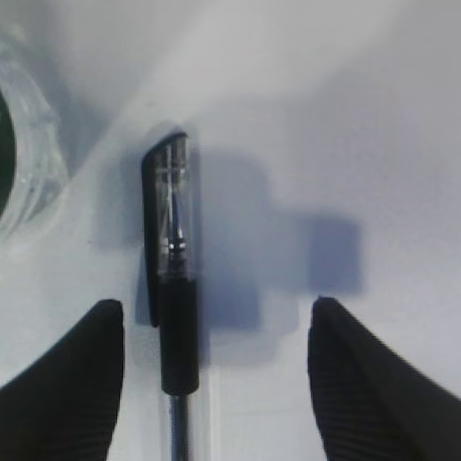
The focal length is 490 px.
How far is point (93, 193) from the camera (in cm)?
12.8
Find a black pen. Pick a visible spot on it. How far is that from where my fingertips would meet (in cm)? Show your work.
Where the fingertips would meet: pixel (216, 333), depth ≈ 12.0 cm
Black pen: pixel (165, 164), depth ≈ 12.3 cm
Ahead = object depth - fingertip depth = 12.3 - 12.0 = 0.3 cm
Right of the fingertips ≈ -1.3 cm
Down from the fingertips ≈ -4.2 cm
Distance = sqrt(ahead^2 + right^2 + down^2) = sqrt(0.3^2 + (-1.3)^2 + (-4.2)^2) = 4.4 cm
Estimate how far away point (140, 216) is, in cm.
12.9
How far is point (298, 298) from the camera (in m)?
0.131
